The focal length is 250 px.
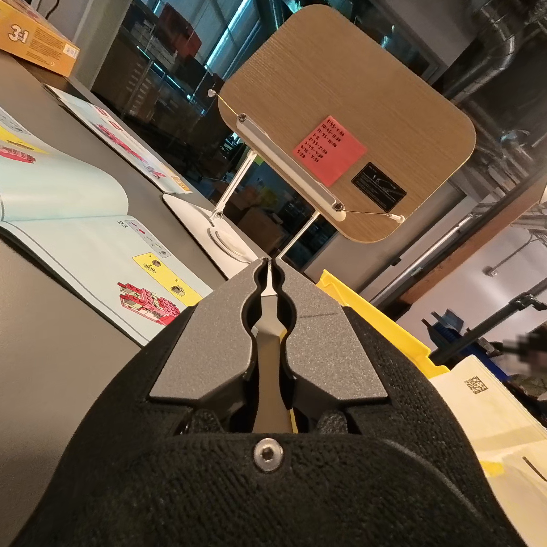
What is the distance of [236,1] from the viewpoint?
4355mm

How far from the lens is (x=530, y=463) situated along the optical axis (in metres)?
0.17

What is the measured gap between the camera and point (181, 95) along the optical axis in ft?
12.39

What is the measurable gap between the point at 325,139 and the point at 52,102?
40.2 cm

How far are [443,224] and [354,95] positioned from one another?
4.09m

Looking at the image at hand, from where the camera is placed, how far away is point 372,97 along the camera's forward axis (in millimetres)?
373

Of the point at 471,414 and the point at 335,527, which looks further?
the point at 471,414

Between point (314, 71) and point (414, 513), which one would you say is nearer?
point (414, 513)

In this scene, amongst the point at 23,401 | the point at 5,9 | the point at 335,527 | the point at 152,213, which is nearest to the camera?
the point at 335,527

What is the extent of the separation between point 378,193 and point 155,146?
3.97 metres

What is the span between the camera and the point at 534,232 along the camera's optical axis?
13.048ft

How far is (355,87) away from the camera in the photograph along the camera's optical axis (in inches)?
14.83

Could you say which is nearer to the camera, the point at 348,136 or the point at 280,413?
the point at 280,413

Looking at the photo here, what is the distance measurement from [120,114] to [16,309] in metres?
4.01

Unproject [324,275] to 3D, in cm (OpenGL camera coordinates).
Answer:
(5.9, -0.3, -28.9)

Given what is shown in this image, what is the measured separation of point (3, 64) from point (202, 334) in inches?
21.06

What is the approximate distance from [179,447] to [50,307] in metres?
0.15

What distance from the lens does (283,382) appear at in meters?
0.24

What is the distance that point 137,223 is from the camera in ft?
0.89

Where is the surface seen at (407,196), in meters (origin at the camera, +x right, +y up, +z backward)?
(0.187, 0.106, -0.356)

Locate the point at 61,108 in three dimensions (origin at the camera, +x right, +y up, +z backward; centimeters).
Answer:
(-31.6, 24.3, -37.4)

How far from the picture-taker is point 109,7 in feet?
8.34

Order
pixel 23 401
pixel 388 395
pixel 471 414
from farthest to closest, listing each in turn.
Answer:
pixel 471 414 > pixel 23 401 > pixel 388 395
